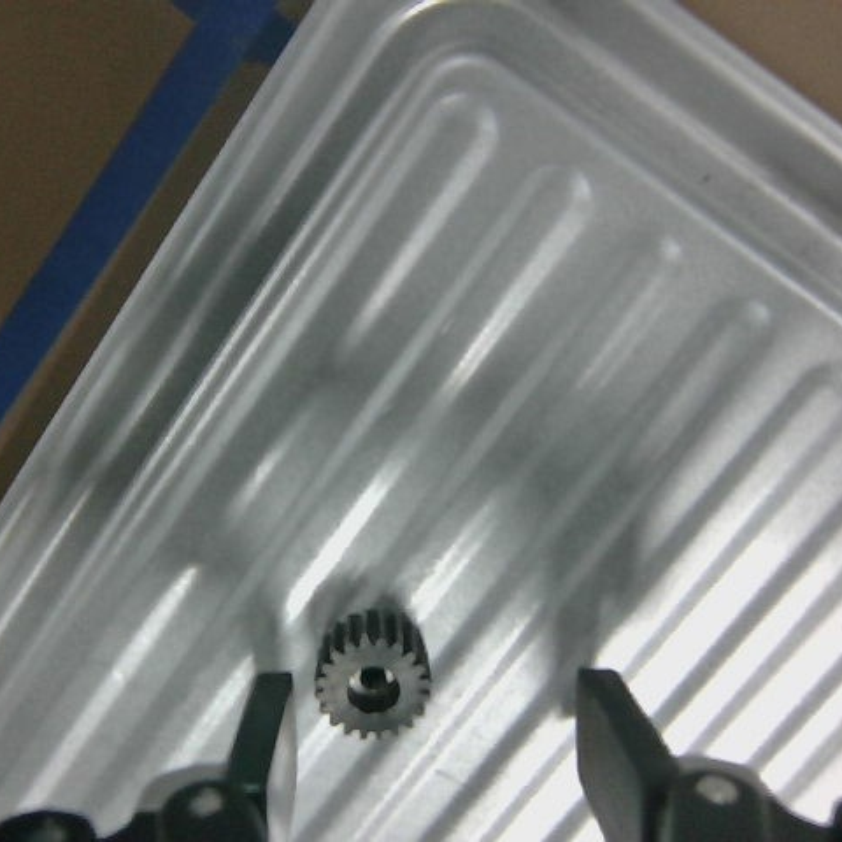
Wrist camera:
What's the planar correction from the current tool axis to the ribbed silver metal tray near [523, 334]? Right 0.015 m and up 0.074 m
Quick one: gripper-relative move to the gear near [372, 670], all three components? Left 0.012 m, up 0.012 m and back 0.008 m
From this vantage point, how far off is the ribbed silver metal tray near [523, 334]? Approx. 0.145 m
